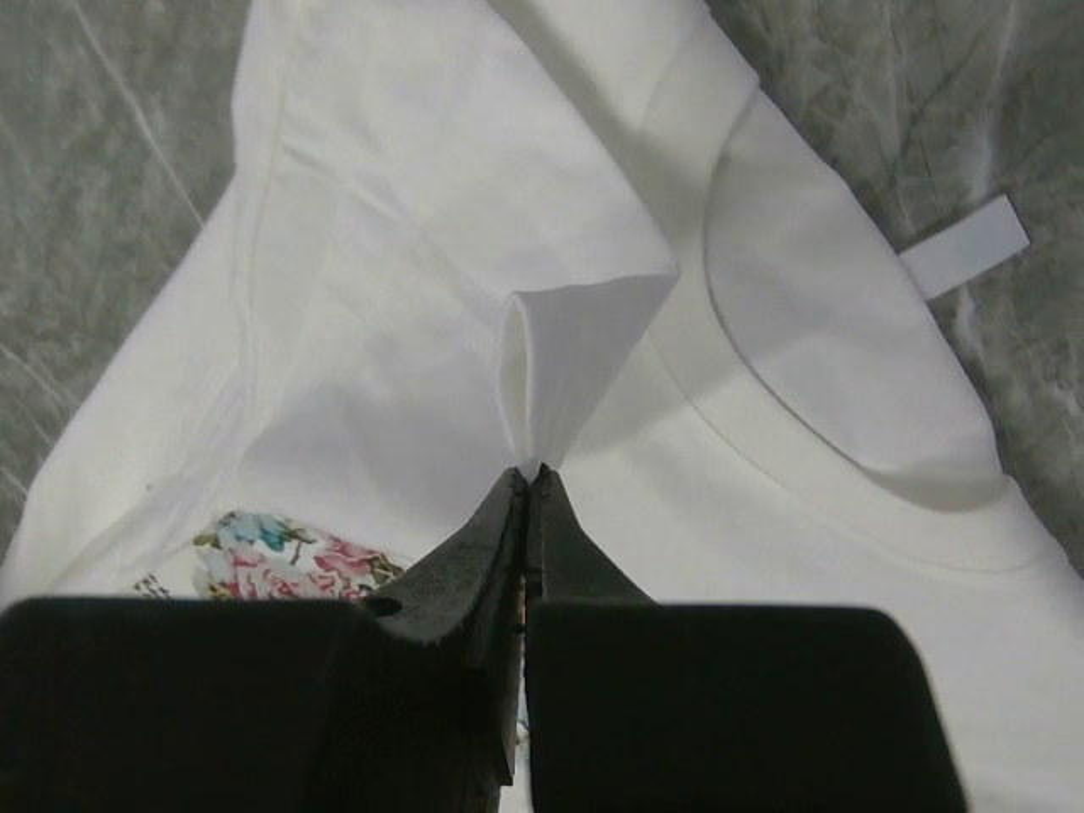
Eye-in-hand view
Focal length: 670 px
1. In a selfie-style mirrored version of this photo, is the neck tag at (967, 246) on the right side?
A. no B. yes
A.
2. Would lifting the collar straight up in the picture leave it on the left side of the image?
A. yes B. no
B.
